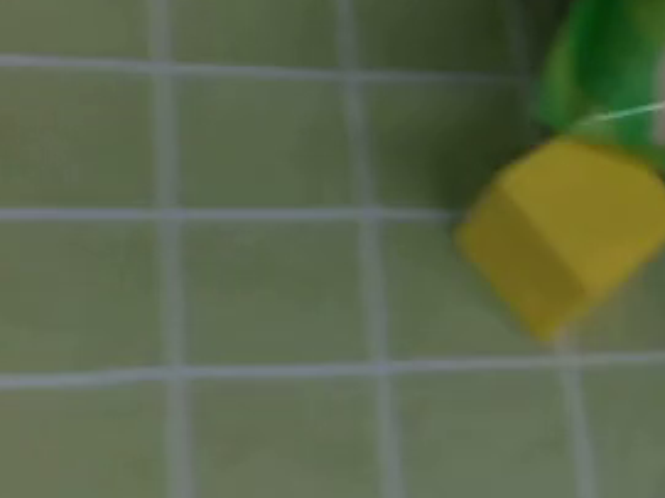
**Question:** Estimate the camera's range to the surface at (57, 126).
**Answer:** 36.2 cm.

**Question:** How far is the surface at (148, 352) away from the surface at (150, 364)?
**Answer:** 0.3 cm.

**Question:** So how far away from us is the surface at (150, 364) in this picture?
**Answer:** 34.1 cm.

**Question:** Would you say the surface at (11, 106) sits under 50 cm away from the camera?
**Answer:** Yep.

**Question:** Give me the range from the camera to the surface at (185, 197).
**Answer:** 36.2 cm.

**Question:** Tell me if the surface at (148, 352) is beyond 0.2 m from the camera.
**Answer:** Yep.

